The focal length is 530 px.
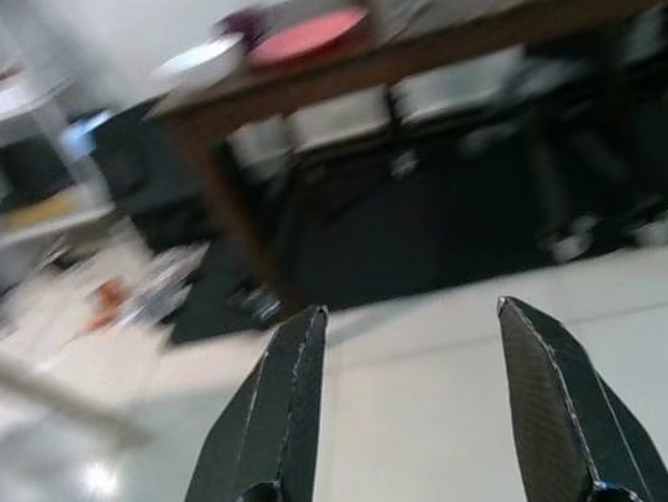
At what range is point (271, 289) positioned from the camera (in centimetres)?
111.4

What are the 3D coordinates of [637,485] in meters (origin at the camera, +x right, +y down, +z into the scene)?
(0.038, 0.029, 0.063)

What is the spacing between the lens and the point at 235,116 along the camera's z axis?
90.3 centimetres

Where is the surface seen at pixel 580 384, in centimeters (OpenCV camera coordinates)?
(3.6, 2.0, 7.5)

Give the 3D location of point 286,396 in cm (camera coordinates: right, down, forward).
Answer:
(-0.7, 2.1, 7.6)

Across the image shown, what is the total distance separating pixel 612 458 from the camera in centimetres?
6.6

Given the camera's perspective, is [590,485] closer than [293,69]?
Yes

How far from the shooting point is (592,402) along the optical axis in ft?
0.237

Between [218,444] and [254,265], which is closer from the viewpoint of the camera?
[218,444]

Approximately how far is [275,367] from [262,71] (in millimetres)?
878

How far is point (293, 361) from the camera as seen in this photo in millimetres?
84

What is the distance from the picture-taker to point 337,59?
0.834 meters

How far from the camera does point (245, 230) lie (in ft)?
3.381

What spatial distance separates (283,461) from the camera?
67 millimetres

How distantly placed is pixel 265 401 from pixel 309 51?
2.865 feet

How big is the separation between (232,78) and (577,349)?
91.6 centimetres

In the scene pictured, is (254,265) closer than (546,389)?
No

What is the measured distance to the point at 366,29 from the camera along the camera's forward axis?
2.917 feet

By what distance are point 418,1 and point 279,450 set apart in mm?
987

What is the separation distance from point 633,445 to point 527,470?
26mm

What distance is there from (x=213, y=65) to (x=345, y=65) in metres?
0.235
